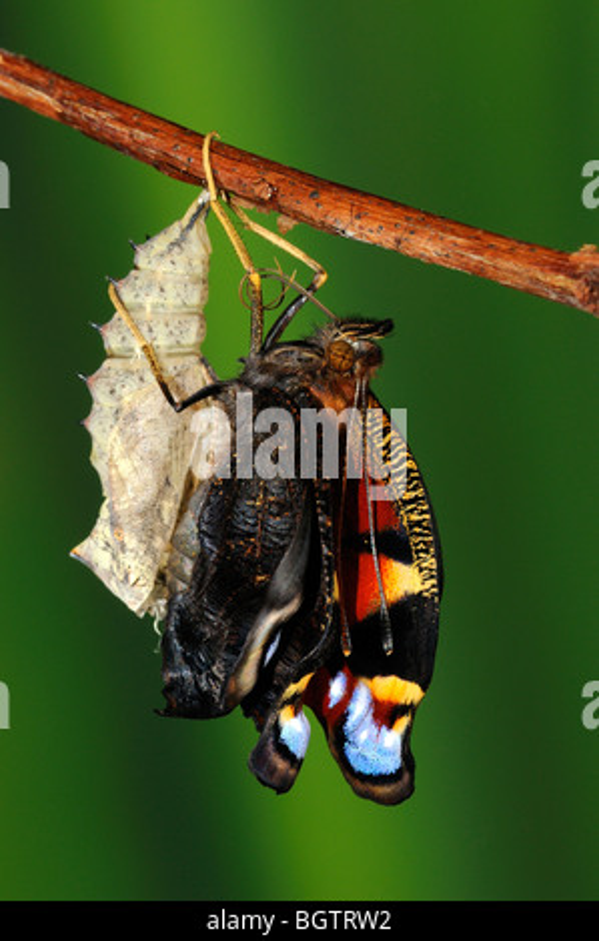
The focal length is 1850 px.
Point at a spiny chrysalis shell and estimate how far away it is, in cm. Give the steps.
Pixel: (149, 419)
Edges: (125, 603), (201, 199)
Size in pixels = sqrt((201 - 125)^2 + (603 - 199)^2) = 411 px
Real size ≈ 2.4 cm
Distance = focal length * real size / size in pixels = 1850 * 2.4 / 411 = 10.8 cm
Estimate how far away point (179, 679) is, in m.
0.10
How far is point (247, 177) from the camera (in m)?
0.10
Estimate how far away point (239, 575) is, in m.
0.11
